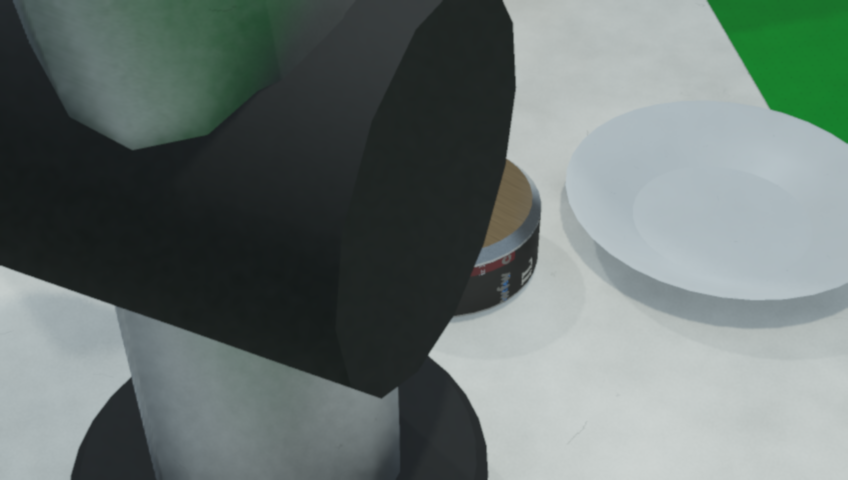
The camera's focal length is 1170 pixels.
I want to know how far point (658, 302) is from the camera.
49.1 cm
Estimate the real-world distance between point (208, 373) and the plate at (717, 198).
30.5 cm
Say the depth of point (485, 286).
47.3 cm
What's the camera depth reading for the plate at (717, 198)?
53.8 cm
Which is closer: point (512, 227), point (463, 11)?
point (463, 11)
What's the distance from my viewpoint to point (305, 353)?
26.4 cm
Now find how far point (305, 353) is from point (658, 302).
25.9 cm
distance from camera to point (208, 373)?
30.6 cm
